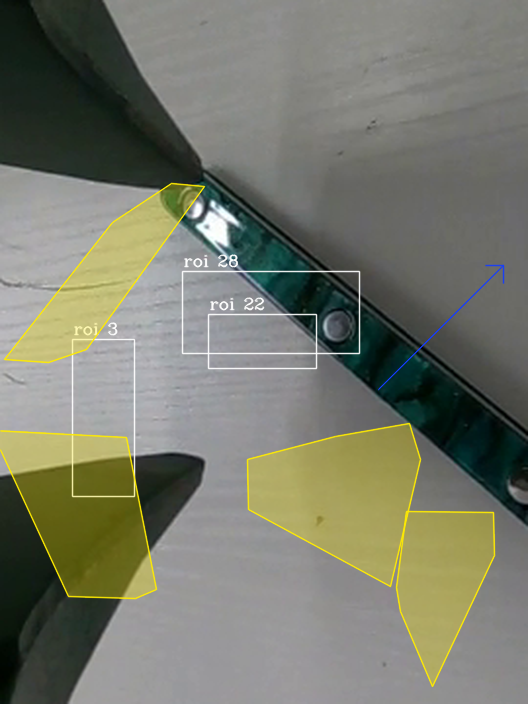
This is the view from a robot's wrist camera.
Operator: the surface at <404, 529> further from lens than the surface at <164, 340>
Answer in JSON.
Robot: {"value": false}
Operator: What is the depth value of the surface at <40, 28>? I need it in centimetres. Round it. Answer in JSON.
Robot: {"value_cm": 7}
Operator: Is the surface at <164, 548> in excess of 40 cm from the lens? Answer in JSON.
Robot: {"value": false}
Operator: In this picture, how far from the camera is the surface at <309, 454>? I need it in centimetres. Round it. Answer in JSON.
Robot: {"value_cm": 17}
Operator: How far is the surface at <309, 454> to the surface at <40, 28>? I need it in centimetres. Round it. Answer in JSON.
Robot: {"value_cm": 11}
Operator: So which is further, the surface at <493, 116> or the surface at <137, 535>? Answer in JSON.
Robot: {"value": "surface at <493, 116>"}
